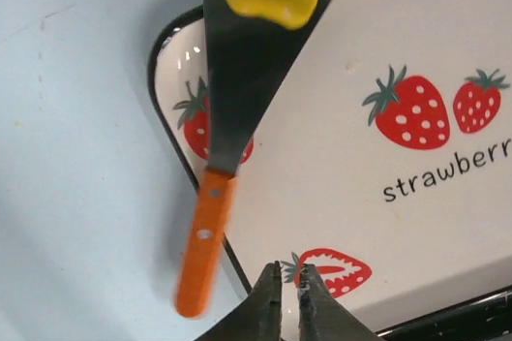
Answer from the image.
**Looking at this picture, how long is the scraper handle? Round it.**
11 cm.

**How far from the camera would you say the scraper handle is? Round it.**
30 cm.

**Give the 3D distance separating the strawberry tray near 468,196 and the scraper handle near 206,237. Round it.**
19 cm.

